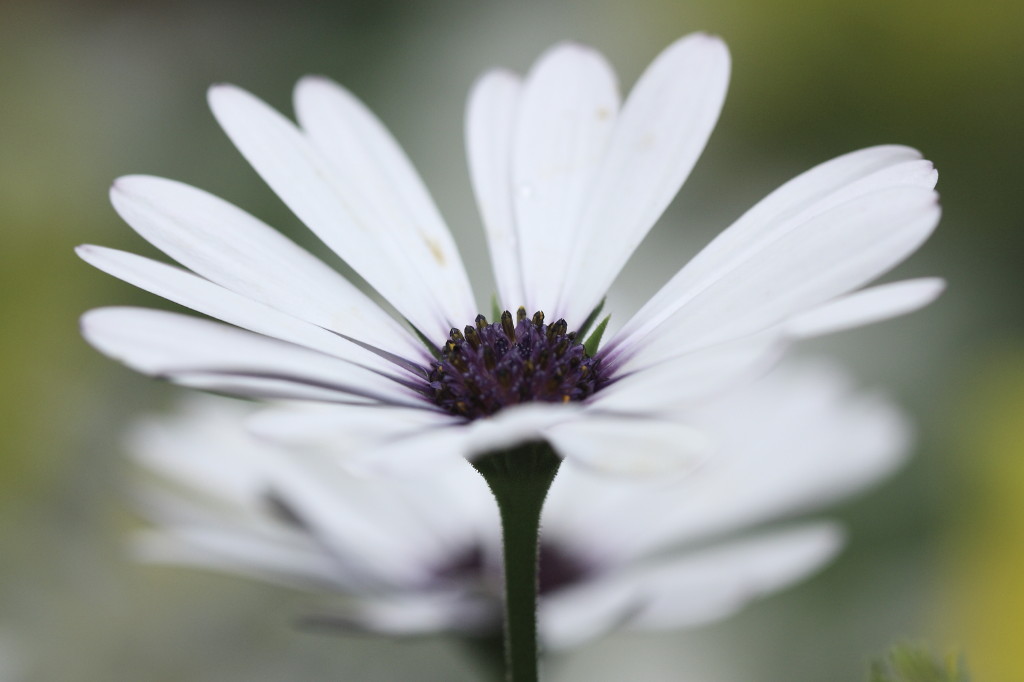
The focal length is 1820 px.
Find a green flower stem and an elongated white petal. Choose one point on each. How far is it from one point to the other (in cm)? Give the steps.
Green flower stem: at (520, 543), depth: about 10.9 cm
Elongated white petal: at (743, 469), depth: about 15.9 cm
Gap in the image plane: about 2.0 cm
Depth gap = 15.9 - 10.9 = 5.0 cm
Total distance = sqrt(gap in the image plane^2 + depth gap^2) = sqrt(2.0^2 + 5.0^2) = 5.4 cm
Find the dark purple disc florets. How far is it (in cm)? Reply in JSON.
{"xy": [511, 366], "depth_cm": 12.6}
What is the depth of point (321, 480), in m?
0.164
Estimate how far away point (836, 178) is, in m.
0.111
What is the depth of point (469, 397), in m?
0.119
